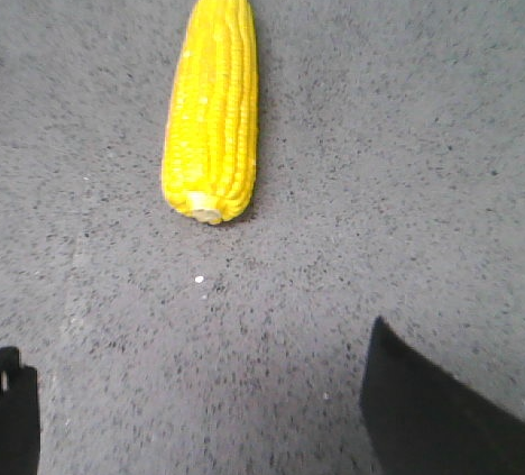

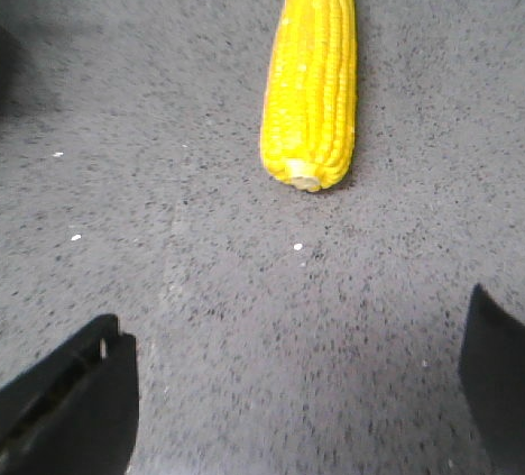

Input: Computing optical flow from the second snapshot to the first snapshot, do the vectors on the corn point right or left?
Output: left
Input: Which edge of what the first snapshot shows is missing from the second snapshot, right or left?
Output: right
